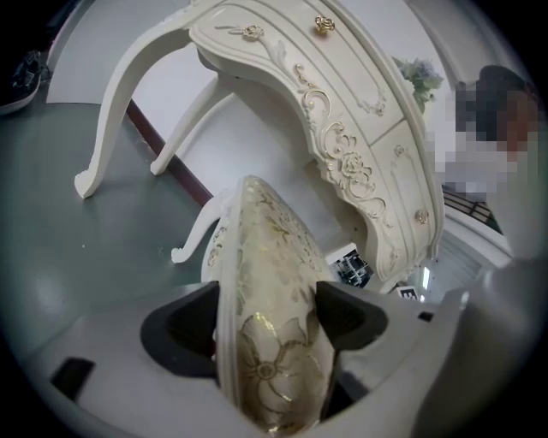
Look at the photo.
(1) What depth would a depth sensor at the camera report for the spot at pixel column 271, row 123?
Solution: 16.6 inches
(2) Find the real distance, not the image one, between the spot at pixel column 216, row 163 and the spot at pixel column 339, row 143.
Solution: 23.5 inches
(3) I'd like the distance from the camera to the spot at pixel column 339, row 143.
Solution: 6.3 inches
